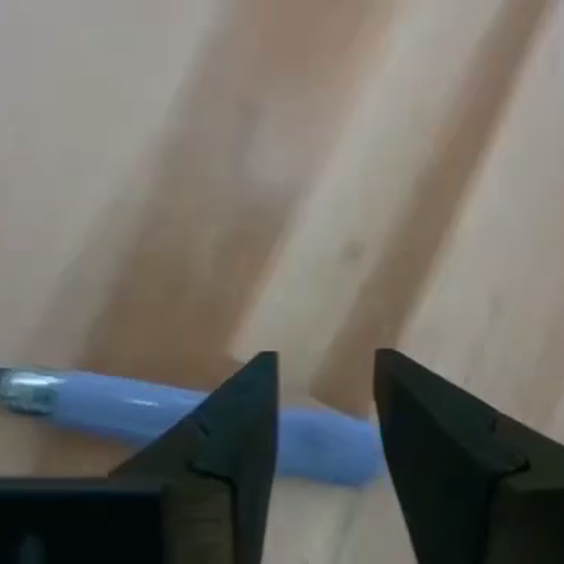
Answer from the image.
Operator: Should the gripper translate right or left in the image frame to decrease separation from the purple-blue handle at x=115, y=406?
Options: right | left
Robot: left
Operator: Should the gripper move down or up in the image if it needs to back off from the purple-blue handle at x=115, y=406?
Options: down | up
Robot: up
